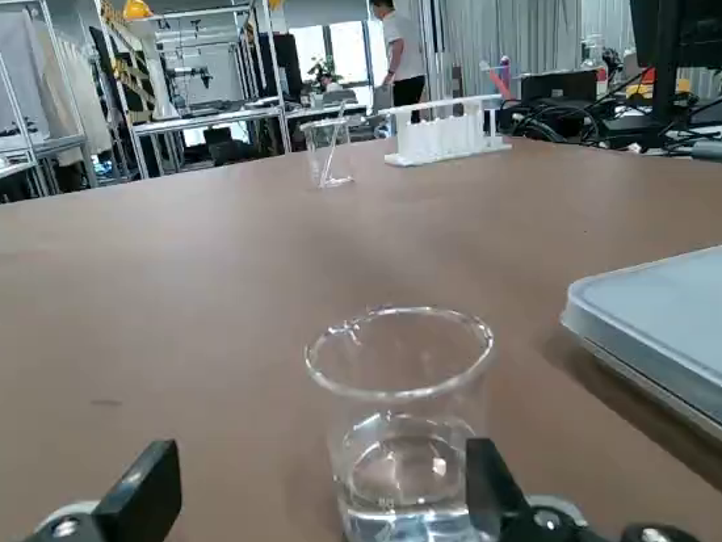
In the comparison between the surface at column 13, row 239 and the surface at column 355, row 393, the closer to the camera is the surface at column 355, row 393.
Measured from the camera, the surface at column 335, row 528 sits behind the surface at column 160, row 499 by 54 millimeters.
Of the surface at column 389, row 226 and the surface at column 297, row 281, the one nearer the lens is the surface at column 297, row 281.
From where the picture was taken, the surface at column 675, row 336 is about 204 millimeters away.
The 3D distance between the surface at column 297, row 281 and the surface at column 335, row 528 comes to 259 millimeters.
